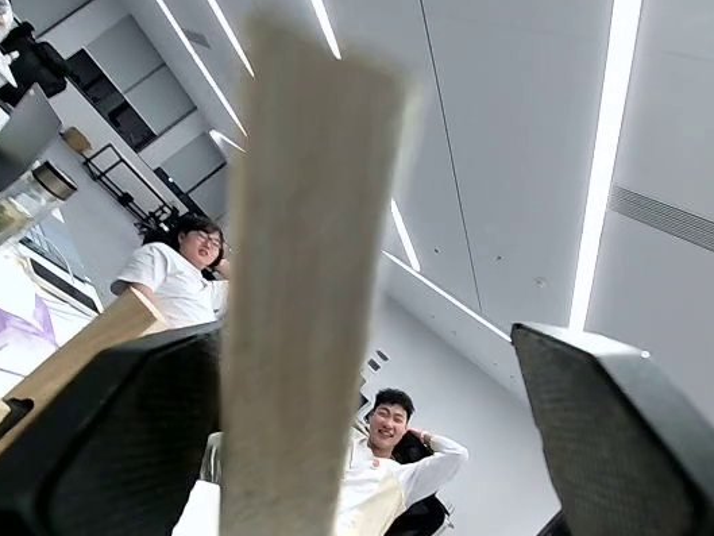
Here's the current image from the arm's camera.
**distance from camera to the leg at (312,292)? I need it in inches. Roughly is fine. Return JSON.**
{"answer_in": 3}

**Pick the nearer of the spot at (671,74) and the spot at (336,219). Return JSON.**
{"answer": "spot at (336,219)"}

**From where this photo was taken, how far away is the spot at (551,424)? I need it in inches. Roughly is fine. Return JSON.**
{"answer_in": 3}

